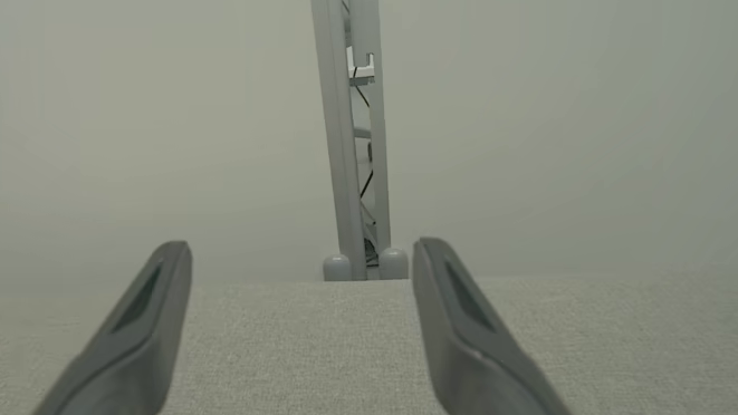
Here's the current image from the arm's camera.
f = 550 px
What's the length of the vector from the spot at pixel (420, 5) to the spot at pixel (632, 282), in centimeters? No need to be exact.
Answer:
Approximately 36cm.
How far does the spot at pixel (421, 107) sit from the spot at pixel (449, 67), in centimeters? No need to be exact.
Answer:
Approximately 6cm.
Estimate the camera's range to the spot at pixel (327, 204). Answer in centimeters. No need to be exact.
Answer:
Approximately 73cm.
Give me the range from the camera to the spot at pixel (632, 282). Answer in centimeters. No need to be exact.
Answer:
Approximately 45cm.
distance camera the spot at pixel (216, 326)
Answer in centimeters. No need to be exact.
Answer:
Approximately 40cm.
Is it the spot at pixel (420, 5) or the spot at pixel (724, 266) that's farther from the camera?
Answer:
The spot at pixel (724, 266).
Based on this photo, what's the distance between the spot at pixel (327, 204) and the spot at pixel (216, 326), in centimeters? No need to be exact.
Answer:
Approximately 34cm.
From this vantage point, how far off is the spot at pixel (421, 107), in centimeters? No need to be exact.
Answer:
Approximately 67cm.
